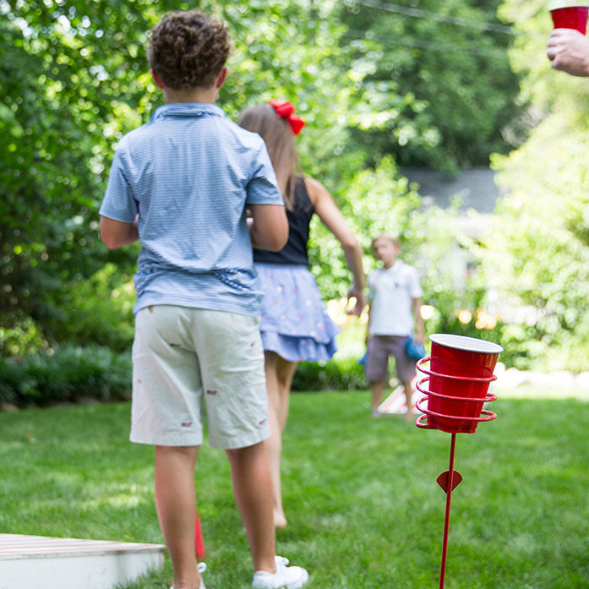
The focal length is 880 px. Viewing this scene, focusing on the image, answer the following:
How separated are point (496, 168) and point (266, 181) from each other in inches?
845

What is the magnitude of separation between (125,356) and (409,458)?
20.3 feet

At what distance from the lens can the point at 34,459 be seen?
534cm

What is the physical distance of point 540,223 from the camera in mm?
14735

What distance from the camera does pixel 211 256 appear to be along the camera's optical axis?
2614 mm

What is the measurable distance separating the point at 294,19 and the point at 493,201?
16.8 metres

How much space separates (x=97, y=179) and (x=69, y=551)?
625 cm

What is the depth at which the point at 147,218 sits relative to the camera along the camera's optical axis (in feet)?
8.75

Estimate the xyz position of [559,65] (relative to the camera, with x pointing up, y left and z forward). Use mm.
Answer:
(612, -709, 2331)

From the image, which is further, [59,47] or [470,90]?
[470,90]

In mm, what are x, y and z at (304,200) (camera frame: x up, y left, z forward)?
(387, -42, 3617)

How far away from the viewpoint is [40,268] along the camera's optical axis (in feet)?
34.1

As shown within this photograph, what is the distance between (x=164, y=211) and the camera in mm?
2641

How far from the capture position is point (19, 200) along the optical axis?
894 centimetres

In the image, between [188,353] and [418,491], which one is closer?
[188,353]

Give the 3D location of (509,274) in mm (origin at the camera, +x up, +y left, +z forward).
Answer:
(349, -3697, 14994)

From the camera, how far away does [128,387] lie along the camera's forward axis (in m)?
10.0

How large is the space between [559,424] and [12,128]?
471cm

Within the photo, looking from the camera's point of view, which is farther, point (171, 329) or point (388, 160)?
point (388, 160)

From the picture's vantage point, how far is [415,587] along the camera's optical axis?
8.65 feet

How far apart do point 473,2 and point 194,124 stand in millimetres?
28157

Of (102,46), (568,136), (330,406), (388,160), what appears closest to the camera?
(102,46)

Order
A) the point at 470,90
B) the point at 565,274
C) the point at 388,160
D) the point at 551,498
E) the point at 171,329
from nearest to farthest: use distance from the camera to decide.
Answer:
the point at 171,329 → the point at 551,498 → the point at 565,274 → the point at 388,160 → the point at 470,90
